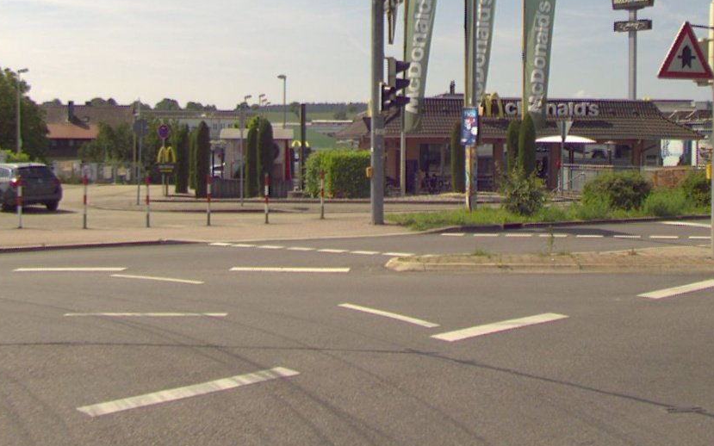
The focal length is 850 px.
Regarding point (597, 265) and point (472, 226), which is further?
point (472, 226)

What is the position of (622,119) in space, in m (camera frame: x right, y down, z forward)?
(12.90, -4.86, 41.12)

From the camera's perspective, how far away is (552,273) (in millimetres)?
10789

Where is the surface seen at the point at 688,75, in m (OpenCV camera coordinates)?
(4.42, -1.89, 11.22)

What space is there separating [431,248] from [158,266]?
14.5 feet

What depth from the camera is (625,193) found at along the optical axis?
20161 millimetres

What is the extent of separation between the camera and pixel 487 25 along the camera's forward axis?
30252 millimetres

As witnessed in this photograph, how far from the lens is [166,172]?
32557 mm

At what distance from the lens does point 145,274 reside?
1146 cm

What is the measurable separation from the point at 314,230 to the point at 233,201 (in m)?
13.1

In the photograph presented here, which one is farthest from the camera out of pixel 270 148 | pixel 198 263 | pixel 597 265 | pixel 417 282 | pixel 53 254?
pixel 270 148

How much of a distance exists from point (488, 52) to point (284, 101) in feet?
93.5

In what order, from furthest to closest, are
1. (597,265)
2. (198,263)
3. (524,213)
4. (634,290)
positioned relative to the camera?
(524,213) > (198,263) > (597,265) > (634,290)

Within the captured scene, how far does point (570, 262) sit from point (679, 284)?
174cm

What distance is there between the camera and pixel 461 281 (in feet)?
33.4

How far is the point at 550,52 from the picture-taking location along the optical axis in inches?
1274

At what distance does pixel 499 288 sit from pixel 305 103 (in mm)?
23881

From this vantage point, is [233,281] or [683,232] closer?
[233,281]

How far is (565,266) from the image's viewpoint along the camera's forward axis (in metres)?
11.1

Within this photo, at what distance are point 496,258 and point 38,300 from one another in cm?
588

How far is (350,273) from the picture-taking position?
11.3 m

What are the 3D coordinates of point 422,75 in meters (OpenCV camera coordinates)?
(2.23, -4.81, 28.58)

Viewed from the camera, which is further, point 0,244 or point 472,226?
point 472,226
